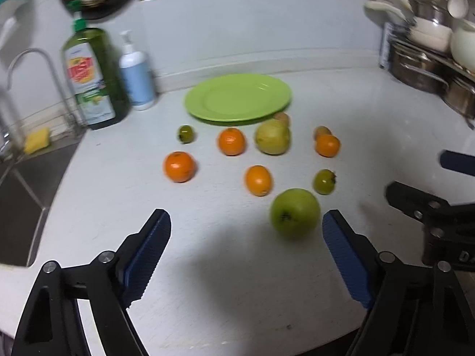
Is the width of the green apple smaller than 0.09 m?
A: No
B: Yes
B
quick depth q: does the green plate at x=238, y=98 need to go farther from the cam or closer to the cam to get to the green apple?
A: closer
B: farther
A
